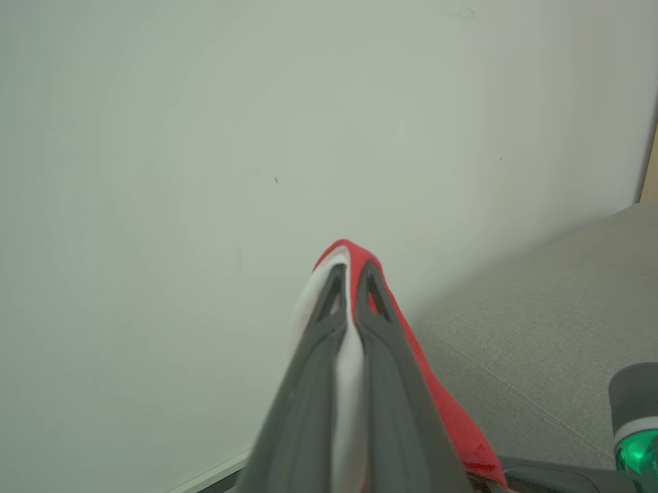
pixel (448, 270) depth (from camera):
32 inches.
pixel (656, 120) depth (from camera):
40 inches.
pixel (43, 173) depth (from camera):
16 inches.
pixel (557, 437) depth (from camera):
15 inches.
